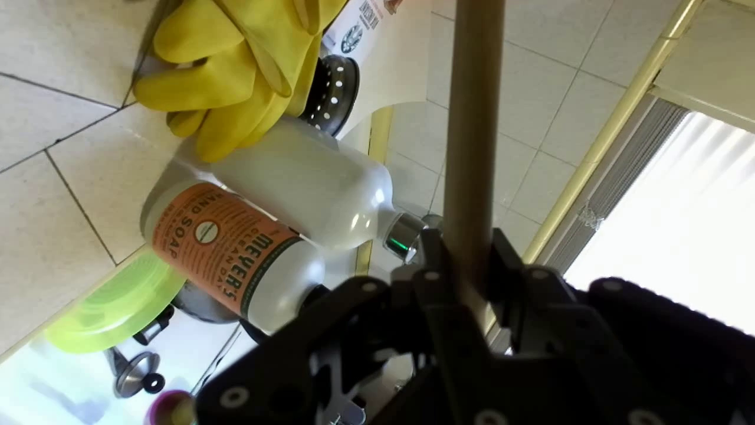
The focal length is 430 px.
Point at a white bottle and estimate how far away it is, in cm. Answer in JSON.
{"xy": [310, 179], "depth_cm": 30.3}
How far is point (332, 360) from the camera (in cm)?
10.1
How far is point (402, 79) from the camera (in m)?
0.543
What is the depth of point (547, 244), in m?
0.666
